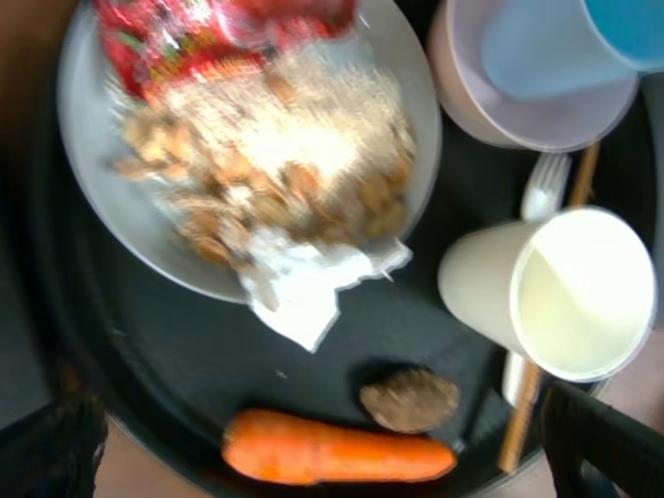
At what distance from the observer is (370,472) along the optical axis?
0.240 metres

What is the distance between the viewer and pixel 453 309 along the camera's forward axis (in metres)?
0.262

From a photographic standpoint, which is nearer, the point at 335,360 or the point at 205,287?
the point at 205,287

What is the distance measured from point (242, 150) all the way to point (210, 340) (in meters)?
0.102

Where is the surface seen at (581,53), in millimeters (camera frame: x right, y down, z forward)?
(114, -89, 205)

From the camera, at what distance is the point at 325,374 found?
0.843ft

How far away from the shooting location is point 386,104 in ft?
0.835

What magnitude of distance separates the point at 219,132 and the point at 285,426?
0.151 m

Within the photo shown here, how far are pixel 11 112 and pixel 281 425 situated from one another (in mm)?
204

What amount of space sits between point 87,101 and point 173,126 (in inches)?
1.59

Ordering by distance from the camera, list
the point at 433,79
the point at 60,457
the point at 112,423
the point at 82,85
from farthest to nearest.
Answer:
1. the point at 433,79
2. the point at 112,423
3. the point at 82,85
4. the point at 60,457

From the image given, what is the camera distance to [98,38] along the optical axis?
0.676ft

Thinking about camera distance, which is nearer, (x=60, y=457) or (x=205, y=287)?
(x=60, y=457)

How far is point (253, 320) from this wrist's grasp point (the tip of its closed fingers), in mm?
156

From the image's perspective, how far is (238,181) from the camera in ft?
0.730

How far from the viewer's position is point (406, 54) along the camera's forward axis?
250mm

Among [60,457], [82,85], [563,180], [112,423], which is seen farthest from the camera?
[563,180]

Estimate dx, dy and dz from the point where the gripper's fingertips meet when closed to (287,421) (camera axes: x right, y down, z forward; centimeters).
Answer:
(-2.1, 5.5, 13.6)

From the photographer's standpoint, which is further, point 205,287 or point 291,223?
point 291,223

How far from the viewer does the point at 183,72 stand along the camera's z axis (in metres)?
0.210

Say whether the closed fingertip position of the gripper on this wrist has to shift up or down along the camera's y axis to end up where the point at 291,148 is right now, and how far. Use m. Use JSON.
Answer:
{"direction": "up", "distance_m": 0.084}

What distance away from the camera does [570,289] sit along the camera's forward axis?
9.40 inches

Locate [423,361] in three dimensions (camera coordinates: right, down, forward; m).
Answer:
(0.056, 0.068, 0.273)

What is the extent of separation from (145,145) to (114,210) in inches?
1.35

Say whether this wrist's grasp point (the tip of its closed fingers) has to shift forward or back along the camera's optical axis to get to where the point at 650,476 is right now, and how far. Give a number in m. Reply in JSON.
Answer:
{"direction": "back", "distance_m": 0.030}

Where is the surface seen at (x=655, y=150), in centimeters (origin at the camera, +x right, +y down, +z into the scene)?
(21.2, -6.5, 29.5)

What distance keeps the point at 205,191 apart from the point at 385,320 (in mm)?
125
